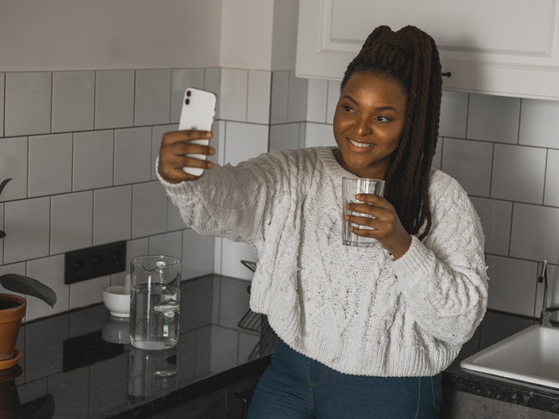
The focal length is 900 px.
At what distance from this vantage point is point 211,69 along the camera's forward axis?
256 cm

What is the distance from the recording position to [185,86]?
2480mm

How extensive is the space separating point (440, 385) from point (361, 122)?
0.59m

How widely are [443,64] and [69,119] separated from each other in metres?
0.89

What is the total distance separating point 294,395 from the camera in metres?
1.85

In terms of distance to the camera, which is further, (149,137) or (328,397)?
(149,137)

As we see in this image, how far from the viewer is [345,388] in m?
1.81

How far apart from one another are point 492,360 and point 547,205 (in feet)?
1.60

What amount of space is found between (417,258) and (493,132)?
0.87 metres

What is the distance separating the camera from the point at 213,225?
165 cm

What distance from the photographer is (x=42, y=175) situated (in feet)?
6.93

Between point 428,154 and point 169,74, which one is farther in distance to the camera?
point 169,74

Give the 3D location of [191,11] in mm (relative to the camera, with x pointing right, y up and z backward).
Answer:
(-241, 544, -2473)

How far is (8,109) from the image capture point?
200 centimetres

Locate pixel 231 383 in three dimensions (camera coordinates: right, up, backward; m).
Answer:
(-0.10, -0.37, -1.90)

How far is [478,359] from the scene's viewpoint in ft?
6.59

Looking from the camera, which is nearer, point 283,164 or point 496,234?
point 283,164

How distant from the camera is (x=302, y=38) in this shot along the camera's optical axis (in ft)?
7.53

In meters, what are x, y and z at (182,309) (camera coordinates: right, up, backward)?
(-0.25, -0.26, -2.33)

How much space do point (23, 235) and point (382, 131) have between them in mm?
886

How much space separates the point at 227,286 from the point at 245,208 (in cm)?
88
